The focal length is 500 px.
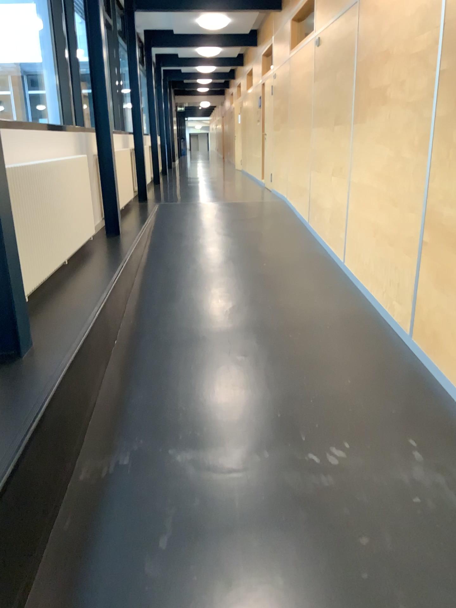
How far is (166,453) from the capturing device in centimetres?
243

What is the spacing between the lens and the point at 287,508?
6.78 ft

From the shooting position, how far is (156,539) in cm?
192

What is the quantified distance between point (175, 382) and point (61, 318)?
770 mm

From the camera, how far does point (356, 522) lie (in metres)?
1.99

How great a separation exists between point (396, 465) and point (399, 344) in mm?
1285

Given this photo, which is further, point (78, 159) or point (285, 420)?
point (78, 159)

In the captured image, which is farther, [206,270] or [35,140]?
[206,270]

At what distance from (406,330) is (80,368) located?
2.23 m

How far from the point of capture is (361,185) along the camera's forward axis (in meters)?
4.28

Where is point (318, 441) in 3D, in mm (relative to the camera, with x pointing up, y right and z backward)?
(-721, 456, -2510)

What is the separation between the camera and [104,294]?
333cm

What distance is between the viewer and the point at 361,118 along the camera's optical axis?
4.19 m

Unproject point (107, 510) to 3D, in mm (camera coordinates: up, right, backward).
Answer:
(-882, -497, -2078)

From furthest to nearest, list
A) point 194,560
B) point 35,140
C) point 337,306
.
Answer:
point 337,306
point 35,140
point 194,560

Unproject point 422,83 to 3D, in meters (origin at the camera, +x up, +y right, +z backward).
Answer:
(1.30, 1.19, -3.05)

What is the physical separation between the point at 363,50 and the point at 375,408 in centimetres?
295

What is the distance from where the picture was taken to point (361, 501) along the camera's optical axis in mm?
2105

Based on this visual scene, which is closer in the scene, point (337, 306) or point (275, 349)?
point (275, 349)

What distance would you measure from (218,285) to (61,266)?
1.37 m

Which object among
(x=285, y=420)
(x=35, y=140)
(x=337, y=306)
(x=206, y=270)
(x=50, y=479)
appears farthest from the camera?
(x=206, y=270)

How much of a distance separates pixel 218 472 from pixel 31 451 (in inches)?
34.0

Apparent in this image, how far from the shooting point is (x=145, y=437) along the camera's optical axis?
101 inches
